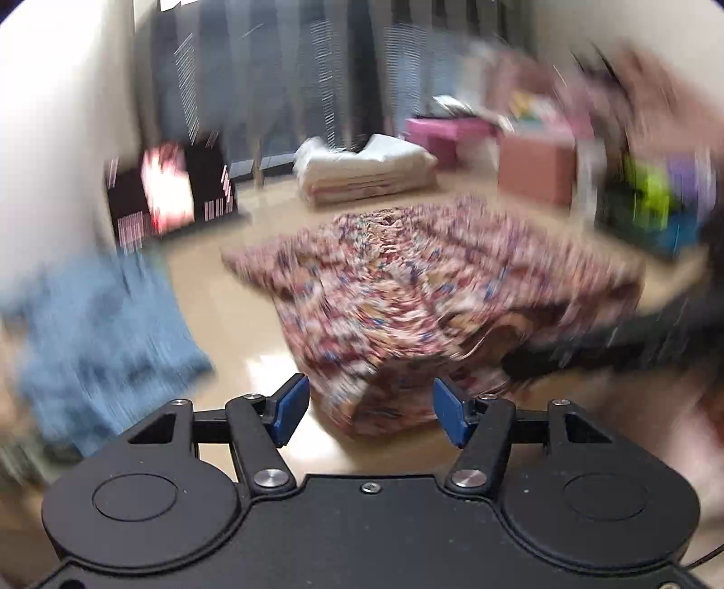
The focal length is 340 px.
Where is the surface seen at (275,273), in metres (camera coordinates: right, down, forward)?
(-0.103, -0.027, 0.357)

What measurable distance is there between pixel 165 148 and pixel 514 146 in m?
0.735

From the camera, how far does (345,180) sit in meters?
0.622

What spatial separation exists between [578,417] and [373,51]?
40.66 inches

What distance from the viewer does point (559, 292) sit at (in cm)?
26.8

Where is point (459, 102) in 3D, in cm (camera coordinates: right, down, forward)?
(25.6, -56.4, 83.5)

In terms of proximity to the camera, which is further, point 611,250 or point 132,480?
point 611,250

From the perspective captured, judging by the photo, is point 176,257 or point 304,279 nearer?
point 304,279

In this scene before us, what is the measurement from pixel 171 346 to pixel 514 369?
288 millimetres

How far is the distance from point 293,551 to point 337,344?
17.0 centimetres

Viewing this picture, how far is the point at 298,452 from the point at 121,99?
0.998 m

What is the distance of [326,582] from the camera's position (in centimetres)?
3.5

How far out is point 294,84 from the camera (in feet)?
2.444

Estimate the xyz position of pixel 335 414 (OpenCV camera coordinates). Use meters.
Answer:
(-0.020, 0.068, 0.191)

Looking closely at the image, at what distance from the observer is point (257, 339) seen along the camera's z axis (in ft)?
0.979

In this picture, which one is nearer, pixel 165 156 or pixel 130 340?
pixel 130 340

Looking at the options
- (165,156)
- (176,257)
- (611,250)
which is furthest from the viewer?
(165,156)

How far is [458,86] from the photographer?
33.85 inches

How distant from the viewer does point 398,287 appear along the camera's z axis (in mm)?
313

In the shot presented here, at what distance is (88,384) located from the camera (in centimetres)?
22.0

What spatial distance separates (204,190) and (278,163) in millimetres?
270

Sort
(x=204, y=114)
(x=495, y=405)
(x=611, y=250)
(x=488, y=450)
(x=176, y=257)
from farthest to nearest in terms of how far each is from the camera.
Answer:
1. (x=204, y=114)
2. (x=176, y=257)
3. (x=611, y=250)
4. (x=495, y=405)
5. (x=488, y=450)

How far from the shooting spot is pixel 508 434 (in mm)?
76
